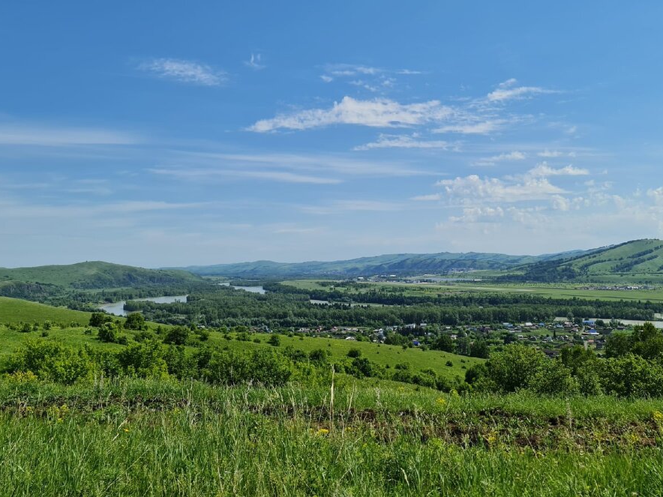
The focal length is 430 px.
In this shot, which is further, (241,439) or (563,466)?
(241,439)

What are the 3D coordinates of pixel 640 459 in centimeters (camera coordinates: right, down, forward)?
(399, 272, 530)

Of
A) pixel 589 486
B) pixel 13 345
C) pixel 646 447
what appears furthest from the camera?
pixel 13 345

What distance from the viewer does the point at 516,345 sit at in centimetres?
5065

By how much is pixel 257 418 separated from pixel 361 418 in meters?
2.45

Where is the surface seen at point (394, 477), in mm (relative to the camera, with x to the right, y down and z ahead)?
(802, 2761, 5310)

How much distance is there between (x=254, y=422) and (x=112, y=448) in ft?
7.47

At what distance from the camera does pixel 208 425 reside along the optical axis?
7.54m

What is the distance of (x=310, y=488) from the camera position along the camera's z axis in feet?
15.5

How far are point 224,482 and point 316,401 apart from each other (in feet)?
21.4

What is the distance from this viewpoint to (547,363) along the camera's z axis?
4896 centimetres

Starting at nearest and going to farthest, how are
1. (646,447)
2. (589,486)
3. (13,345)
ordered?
(589,486) < (646,447) < (13,345)

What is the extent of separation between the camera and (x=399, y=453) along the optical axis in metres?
5.65

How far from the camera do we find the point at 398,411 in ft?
32.8

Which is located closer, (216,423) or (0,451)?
(0,451)

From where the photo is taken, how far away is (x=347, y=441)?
20.1ft

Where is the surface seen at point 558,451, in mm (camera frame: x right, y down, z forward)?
(3319, 2938, 6093)

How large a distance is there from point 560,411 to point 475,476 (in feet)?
19.2

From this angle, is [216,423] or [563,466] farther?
[216,423]

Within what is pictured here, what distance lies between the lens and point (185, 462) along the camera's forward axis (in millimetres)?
5627

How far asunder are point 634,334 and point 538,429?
70857 millimetres

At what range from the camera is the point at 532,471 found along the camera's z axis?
504cm

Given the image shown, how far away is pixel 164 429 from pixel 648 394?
14.6m
